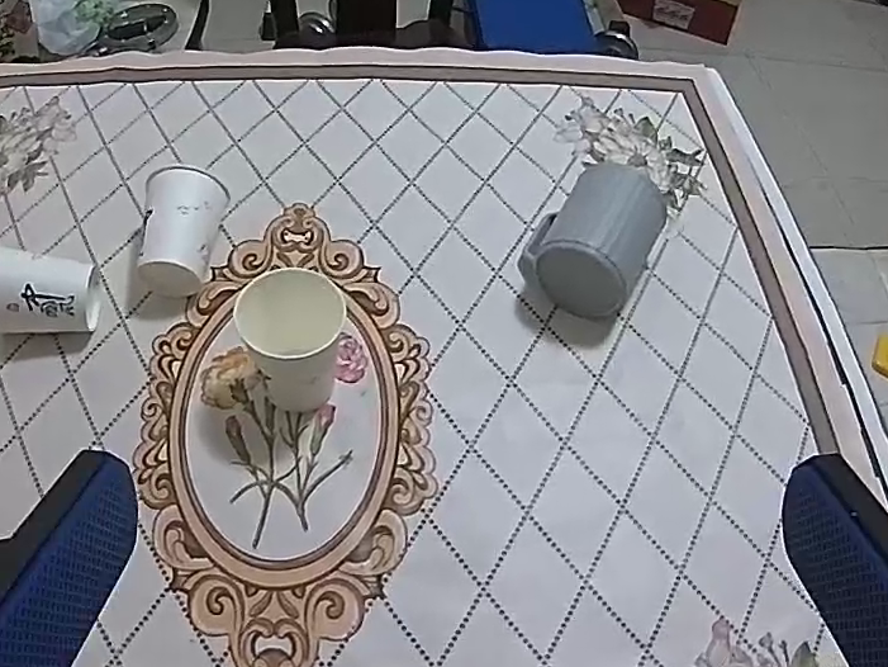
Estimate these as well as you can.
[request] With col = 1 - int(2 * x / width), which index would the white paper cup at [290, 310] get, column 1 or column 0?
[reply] column 1
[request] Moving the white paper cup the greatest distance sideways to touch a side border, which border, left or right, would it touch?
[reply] right
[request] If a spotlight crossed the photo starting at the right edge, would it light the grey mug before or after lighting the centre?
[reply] before
